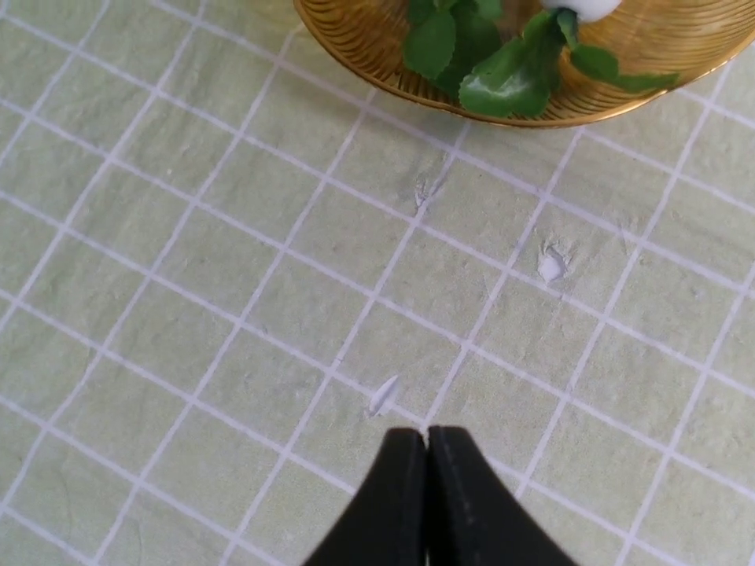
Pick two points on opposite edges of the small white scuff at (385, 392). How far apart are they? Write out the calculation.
Actual span ≈ 2.2 cm
Opposite edges: (369, 417), (398, 375)
Span in pixels = √((398 - 369)² + (417 - 375)²) = 51 px
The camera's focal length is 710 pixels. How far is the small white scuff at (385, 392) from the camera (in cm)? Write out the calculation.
Distance = focal length × actual span / span in pixels = 710 × 2.2 / 51 = 30.6 cm
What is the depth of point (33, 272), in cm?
33.2
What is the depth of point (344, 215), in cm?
33.4
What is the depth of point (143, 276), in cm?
32.9
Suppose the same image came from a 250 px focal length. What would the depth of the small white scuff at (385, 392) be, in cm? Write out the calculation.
Distance = focal length × actual span / span in pixels = 250 × 2.2 / 51 = 10.8 cm
